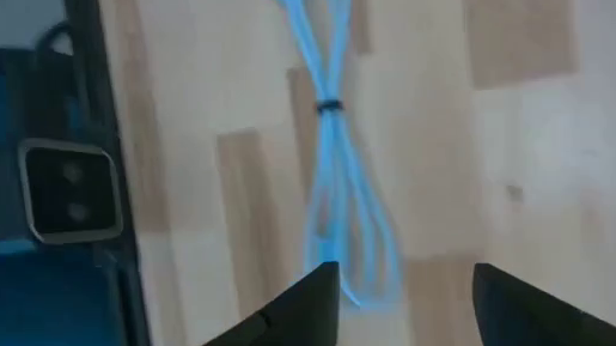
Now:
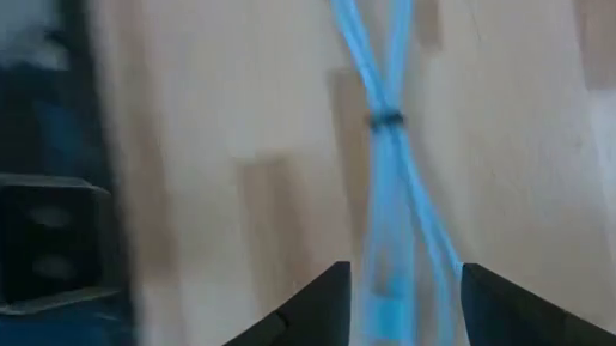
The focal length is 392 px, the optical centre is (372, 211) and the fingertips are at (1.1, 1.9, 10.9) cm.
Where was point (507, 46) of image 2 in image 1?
[417, 52]
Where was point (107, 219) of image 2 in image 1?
[117, 180]
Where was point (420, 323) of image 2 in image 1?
[351, 257]
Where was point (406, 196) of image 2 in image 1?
[342, 166]
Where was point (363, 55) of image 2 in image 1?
[311, 56]
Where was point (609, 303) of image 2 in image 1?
[482, 242]
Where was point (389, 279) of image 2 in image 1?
[328, 225]
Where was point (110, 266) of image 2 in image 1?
[120, 215]
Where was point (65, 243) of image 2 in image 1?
[82, 196]
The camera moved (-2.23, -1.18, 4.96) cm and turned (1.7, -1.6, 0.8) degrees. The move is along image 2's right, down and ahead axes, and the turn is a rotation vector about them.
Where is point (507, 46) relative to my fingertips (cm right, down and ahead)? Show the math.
Same point in image 1: (417, 52)
Lens distortion: small
Without the rotation = (417, 52) rotated by (-1.7, 1.6, -0.8) degrees = (425, 64)
Parallax in x = 425 − 507 = -82 px
Pixels from centre = 425 − 372 = 53 px
Depth = (focal length × move right − pixels from centre × move ahead) ÷ parallax = (392 × (-2.23) − 53 × 4.96) ÷ (-82) = (-874.16 − 262.88) ÷ (-82) = -1137.04 ÷ (-82) = 13.9 cm
Right of the camera = (x − centre x) × depth ÷ focal length = (507 − 372) × 13.9 ÷ 392 = 4.8 cm
Down from the camera = (y − centre y) × depth ÷ focal length = (46 − 211) × 13.9 ÷ 392 = -5.9 cm
Offset = (right, down, depth) − fingertips = (4.8, -5.9, 13.9) − (1.1, 1.9, 10.9) = (3.7, -7.8, 3.0) cm
Between the fingers? no
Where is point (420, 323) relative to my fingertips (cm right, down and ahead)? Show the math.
Same point in image 1: (351, 257)
Lens distortion: small
Without the rotation = (351, 257) rotated by (-1.7, 1.6, -0.8) degrees = (363, 269)
Parallax in x = 363 − 420 = -57 px
Pixels from centre = 363 − 372 = -9 px
Depth = (focal length × move right − pixels from centre × move ahead) ÷ parallax = (392 × (-2.23) − (-9) × 4.96) ÷ (-57) = (-874.16 − (-44.64)) ÷ (-57) = -829.52 ÷ (-57) = 14.6 cm
Right of the camera = (x − centre x) × depth ÷ focal length = (420 − 372) × 14.6 ÷ 392 = 1.8 cm
Down from the camera = (y − centre y) × depth ÷ focal length = (323 − 211) × 14.6 ÷ 392 = 4.2 cm
Offset = (right, down, depth) − fingertips = (1.8, 4.2, 14.6) − (1.1, 1.9, 10.9) = (0.7, 2.3, 3.7) cm
Between the fingers? no
